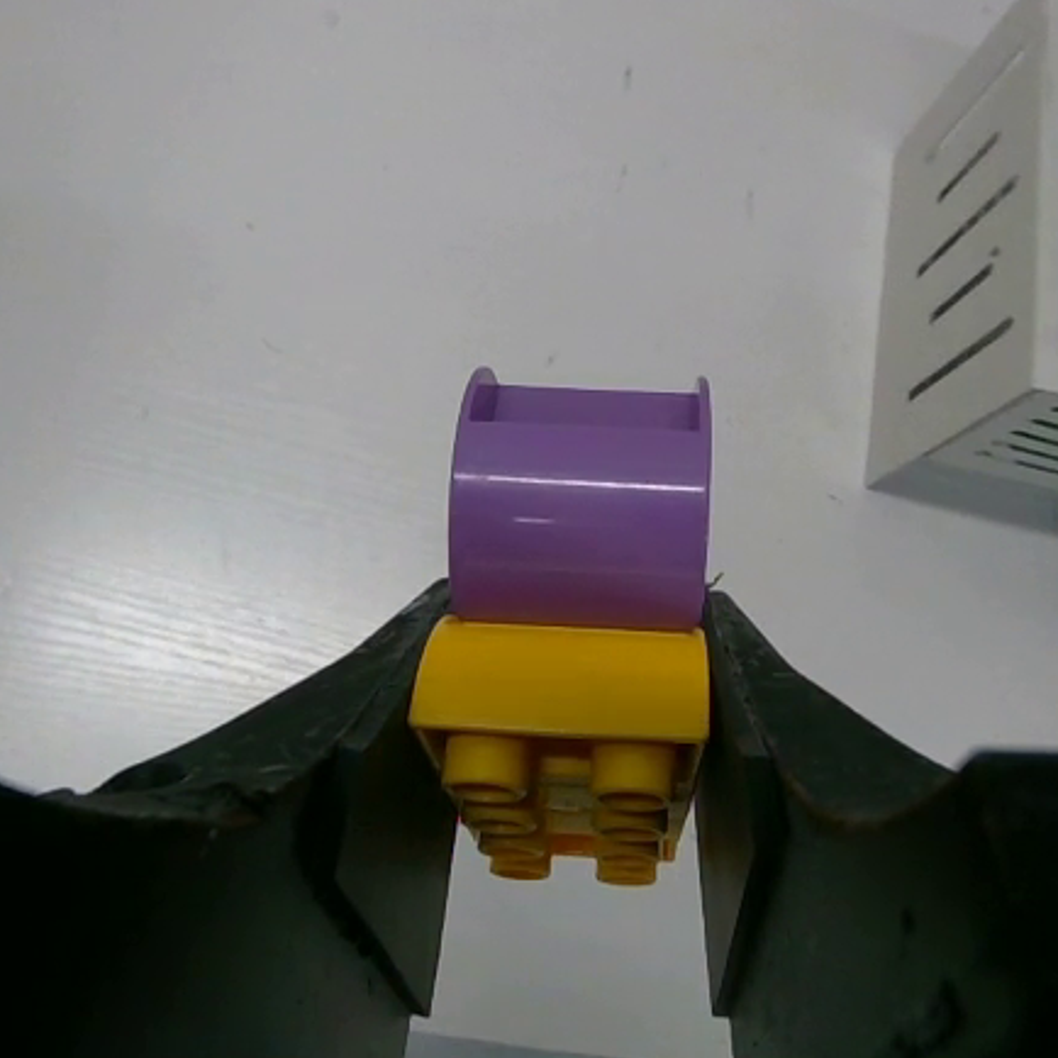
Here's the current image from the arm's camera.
To get to the rounded purple plastic brick at 581,483, does the yellow lego at 564,734 need to travel up or down in the frame?
Answer: up
Hey, can you tell me if the rounded purple plastic brick at 581,483 is wider than 7 centimeters?
Answer: no
